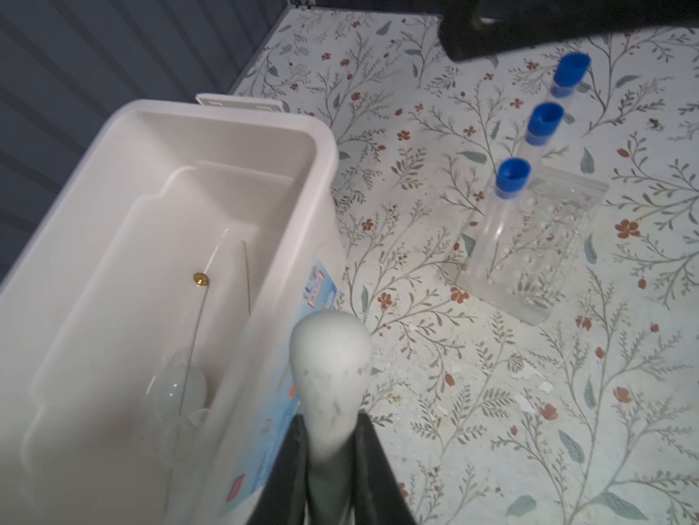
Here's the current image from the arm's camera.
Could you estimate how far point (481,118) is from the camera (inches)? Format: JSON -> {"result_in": 14.9}
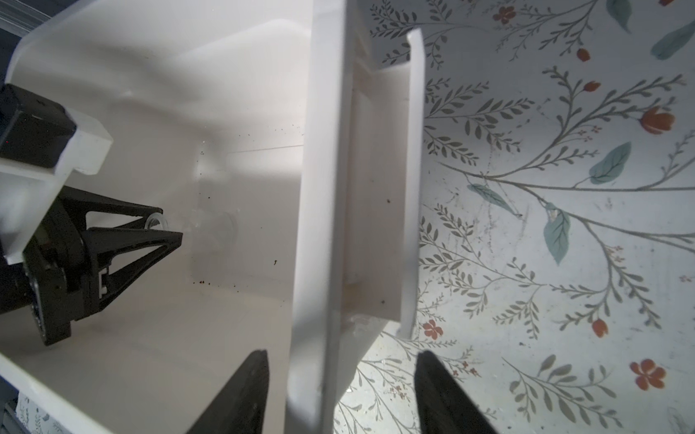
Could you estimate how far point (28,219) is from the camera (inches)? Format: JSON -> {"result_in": 6.5}
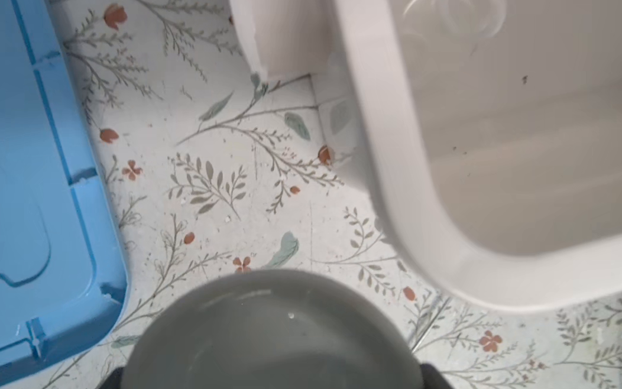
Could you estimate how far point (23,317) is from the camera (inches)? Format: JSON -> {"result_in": 9.3}
